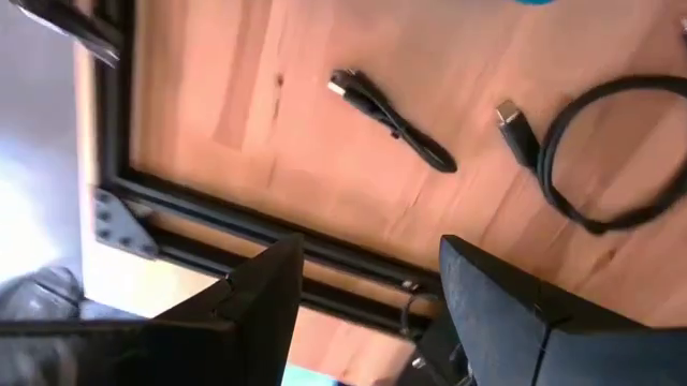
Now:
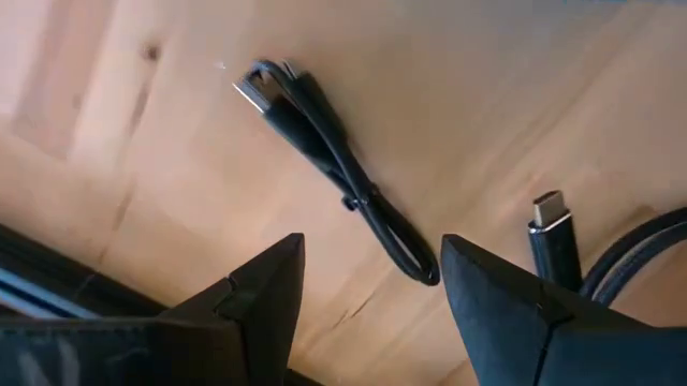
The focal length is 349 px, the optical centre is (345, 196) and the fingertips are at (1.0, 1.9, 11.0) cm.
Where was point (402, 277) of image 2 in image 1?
[436, 172]
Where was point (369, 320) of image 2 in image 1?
[423, 206]
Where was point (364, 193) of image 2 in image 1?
[402, 126]
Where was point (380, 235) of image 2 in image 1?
[417, 149]
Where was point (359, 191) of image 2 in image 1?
[399, 126]
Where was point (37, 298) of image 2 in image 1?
[235, 228]
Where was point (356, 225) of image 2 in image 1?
[402, 147]
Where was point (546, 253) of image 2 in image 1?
[511, 134]
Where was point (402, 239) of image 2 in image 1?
[430, 150]
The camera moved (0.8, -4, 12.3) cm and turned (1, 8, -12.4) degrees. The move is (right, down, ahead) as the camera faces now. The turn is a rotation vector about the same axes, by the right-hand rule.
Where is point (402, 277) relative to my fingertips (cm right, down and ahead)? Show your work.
In image 1: (436, 172)
Lens distortion: small
Without the rotation = (436, 172) rotated by (-1, -8, 12.4) degrees = (388, 193)
Shift in y = 193 - 277 = -84 px
Pixels from centre = 193 - 196 = -3 px
Depth = (focal length × move down - pixels from centre × move ahead) / shift = (349 × (-4) - (-3) × 12.3) / (-84) = (-1396 - (-36.9)) / (-84) = -1359.1 / (-84) = 16.2 cm
Right of the camera = (x - centre x) × depth / focal length = (402 - 345) × 16.2 / 349 = 2.6 cm
Down from the camera = (y - centre y) × depth / focal length = (277 - 196) × 16.2 / 349 = 3.8 cm
From the fingertips = (right, down, depth) - fingertips = (2.6, 3.8, 16.2) - (1.0, 1.9, 11.0) = (1.6, 1.9, 5.2) cm
Would closing now pinch that exact spot? no
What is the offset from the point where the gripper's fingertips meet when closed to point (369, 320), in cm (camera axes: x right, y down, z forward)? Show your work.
In image 1: (423, 206)
Lens distortion: small
Without the rotation = (423, 206) rotated by (-1, -8, 12.4) degrees = (369, 223)
Shift in y = 223 - 320 = -97 px
Pixels from centre = 223 - 196 = 27 px
Depth = (focal length × move down - pixels from centre × move ahead) / shift = (349 × (-4) - 27 × 12.3) / (-97) = (-1396 - 332.1) / (-97) = -1728.1 / (-97) = 17.8 cm
Right of the camera = (x - centre x) × depth / focal length = (369 - 345) × 17.8 / 349 = 1.2 cm
Down from the camera = (y - centre y) × depth / focal length = (320 - 196) × 17.8 / 349 = 6.3 cm
From the fingertips = (right, down, depth) - fingertips = (1.2, 6.3, 17.8) - (1.0, 1.9, 11.0) = (0.2, 4.4, 6.8) cm
Would closing now pinch that exact spot? no
